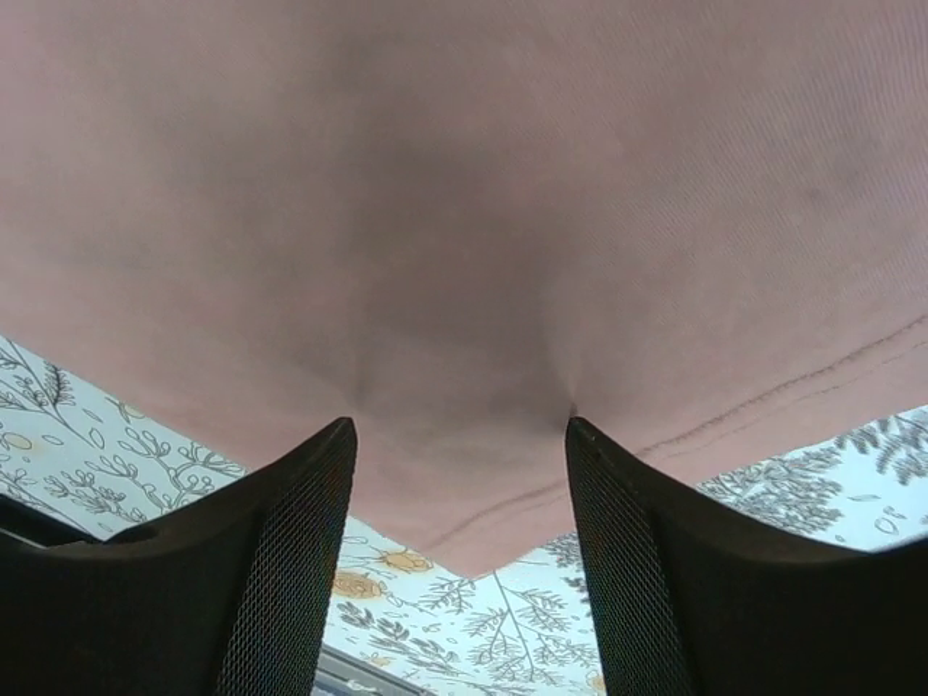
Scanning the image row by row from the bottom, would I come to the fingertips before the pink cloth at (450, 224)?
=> Yes.
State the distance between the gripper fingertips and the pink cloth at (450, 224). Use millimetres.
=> 56 millimetres, roughly.
